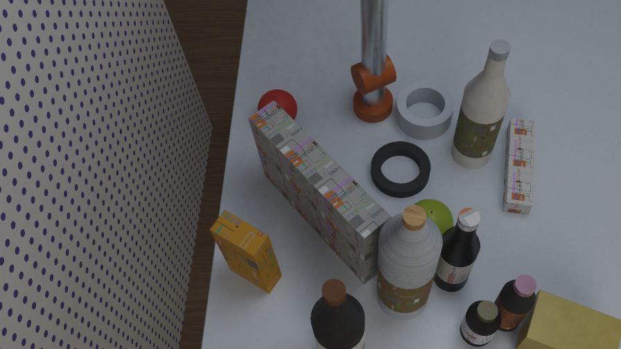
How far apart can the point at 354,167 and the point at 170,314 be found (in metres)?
0.73

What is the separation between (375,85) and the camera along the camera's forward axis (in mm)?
1132

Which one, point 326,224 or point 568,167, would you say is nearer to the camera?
point 326,224

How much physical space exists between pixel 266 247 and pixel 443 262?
0.28 meters

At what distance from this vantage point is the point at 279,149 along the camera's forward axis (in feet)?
3.20

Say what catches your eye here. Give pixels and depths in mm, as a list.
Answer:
- bottle (482,110): 996 mm
- box (247,251): 915 mm

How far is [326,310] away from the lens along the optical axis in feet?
2.57

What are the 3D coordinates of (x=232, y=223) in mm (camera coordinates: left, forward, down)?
(122, 941, 76)

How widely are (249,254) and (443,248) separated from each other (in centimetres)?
29.7

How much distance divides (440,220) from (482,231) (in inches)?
4.37

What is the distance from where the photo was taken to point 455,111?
1.23 meters

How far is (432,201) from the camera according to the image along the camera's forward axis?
3.438 ft

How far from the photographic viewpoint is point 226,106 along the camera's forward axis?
6.831ft

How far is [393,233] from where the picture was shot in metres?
0.81

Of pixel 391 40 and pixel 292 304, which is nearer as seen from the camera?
pixel 292 304

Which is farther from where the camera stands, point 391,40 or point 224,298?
point 391,40

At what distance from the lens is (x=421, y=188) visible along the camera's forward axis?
44.60 inches

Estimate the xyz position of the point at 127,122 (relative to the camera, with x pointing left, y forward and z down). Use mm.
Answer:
(399, 1309, -114)
